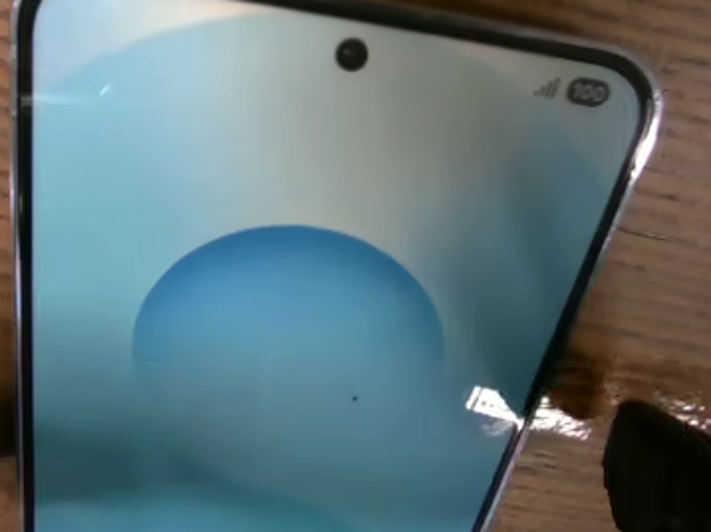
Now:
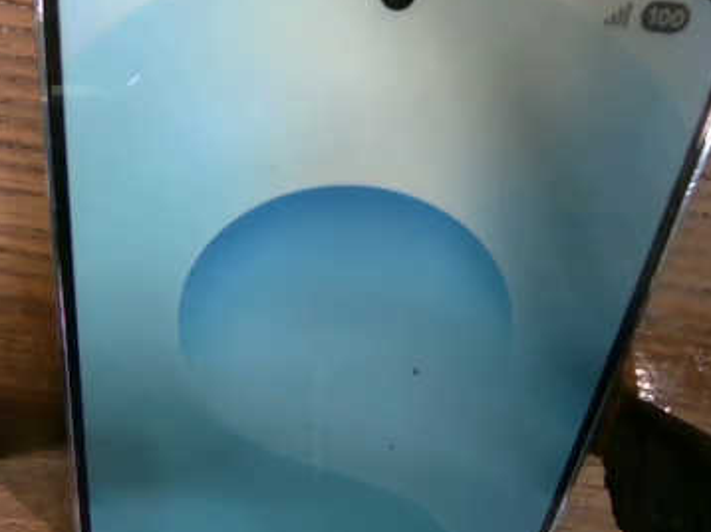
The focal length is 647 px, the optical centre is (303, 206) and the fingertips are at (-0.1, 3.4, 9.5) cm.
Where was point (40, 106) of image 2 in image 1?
[8, 133]
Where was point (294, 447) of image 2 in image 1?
[235, 465]
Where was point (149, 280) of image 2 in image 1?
[107, 302]
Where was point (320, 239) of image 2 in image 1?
[270, 272]
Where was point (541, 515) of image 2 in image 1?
out of view
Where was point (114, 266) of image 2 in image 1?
[73, 287]
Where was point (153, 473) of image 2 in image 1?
[108, 483]
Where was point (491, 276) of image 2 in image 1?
[427, 313]
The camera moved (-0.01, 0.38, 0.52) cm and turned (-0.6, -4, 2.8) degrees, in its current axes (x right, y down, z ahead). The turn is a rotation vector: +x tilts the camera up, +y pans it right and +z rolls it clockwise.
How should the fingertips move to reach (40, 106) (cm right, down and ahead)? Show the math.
Match in image 1: (8, 133)
Lens distortion: small
Without the rotation = (8, 133) rotated by (0.6, 4, -2.8) degrees = (57, 141)
Disparity in y = 141 - 106 = 35 px
Pixels from centre = 141 - 206 = -65 px
Depth = (focal length · move down - pixels from centre · move ahead) / disparity = (647 · 0.38 - (-65) · 0.52) / 35 = (245.86 - (-33.8)) / 35 = 279.66 / 35 = 8.0 cm
Right of the camera = (x - centre x) · depth / focal length = (40 - 303) · 8.0 / 647 = -3.3 cm
Down from the camera = (y - centre y) · depth / focal length = (106 - 206) · 8.0 / 647 = -1.2 cm
Offset = (right, down, depth) - fingertips = (-3.3, -1.2, 8.0) - (-0.1, 3.4, 9.5) = (-3.2, -4.6, -1.5) cm
Between the fingers? no
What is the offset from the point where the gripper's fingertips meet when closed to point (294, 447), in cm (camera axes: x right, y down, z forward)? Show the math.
Match in image 1: (235, 465)
Lens distortion: small, but there's too little parallax to triangulate reliably
Depth by eye ≈ 8.9 cm
Right of the camera = (x - centre x) · depth / focal length = (294 - 303) · 8.9 / 647 = -0.1 cm
Down from the camera = (y - centre y) · depth / focal length = (447 - 206) · 8.9 / 647 = 3.3 cm
Offset = (right, down, depth) - fingertips = (-0.1, 3.3, 8.9) - (-0.1, 3.4, 9.5) = (0.0, -0.1, -0.6) cm
Between the fingers? yes
